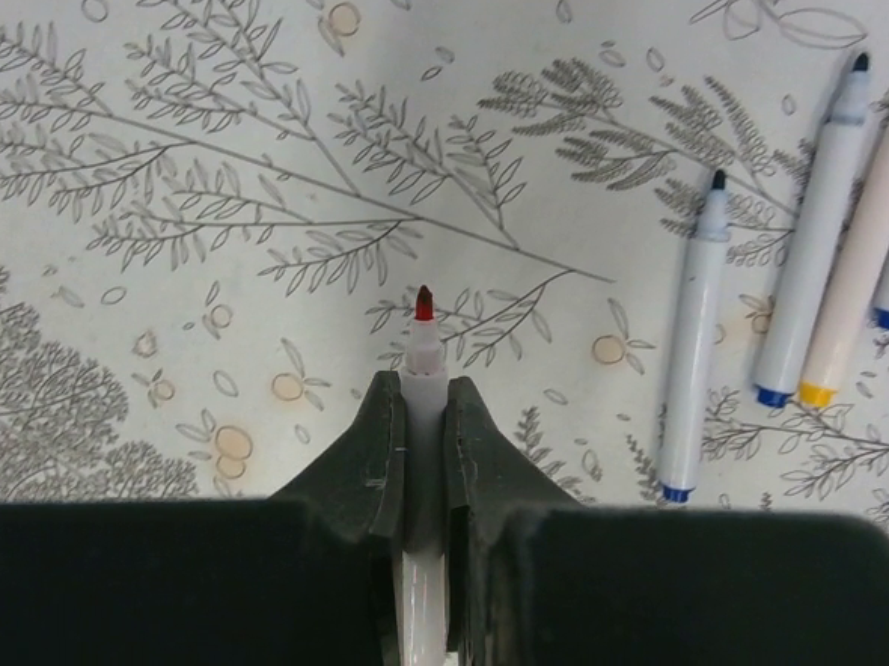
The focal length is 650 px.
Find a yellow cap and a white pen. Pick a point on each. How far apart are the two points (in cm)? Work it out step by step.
Yellow cap: pixel (814, 395), depth ~ 16.6 cm
White pen: pixel (841, 142), depth ~ 15.2 cm
Offset across the image ~ 6.2 cm
Depth offset = 16.6 - 15.2 = 1.4 cm
Straight-line distance = sqrt(offset across the image**2 + depth offset**2) = sqrt(6.2**2 + 1.4**2) = 6.4 cm
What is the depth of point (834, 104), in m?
0.16
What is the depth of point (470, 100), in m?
0.16
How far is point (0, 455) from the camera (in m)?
0.19
